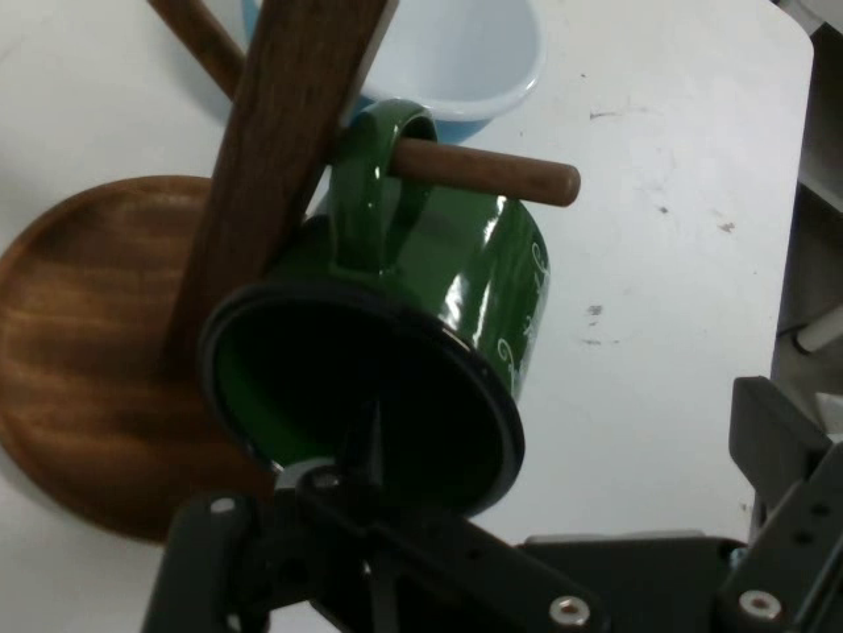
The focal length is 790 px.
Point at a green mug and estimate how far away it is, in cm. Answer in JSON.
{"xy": [399, 306], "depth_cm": 19.0}
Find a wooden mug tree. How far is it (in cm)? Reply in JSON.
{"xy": [112, 282], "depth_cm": 28.2}
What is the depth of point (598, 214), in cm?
45.0
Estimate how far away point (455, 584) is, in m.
0.104
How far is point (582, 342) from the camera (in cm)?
39.7
